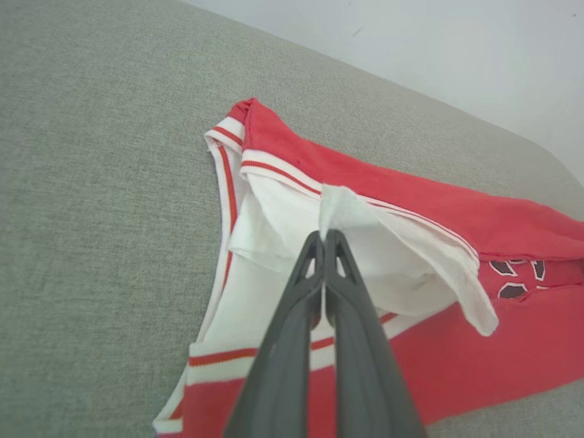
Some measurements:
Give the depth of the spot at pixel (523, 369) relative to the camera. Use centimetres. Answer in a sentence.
The distance between the lens and the spot at pixel (523, 369) is 18 cm.

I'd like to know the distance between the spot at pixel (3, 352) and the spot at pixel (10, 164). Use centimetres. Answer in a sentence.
The estimated distance from the spot at pixel (10, 164) to the spot at pixel (3, 352) is 9 cm.

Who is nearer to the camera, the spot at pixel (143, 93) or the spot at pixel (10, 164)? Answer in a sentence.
Between the spot at pixel (143, 93) and the spot at pixel (10, 164), the lens is nearest to the spot at pixel (10, 164).

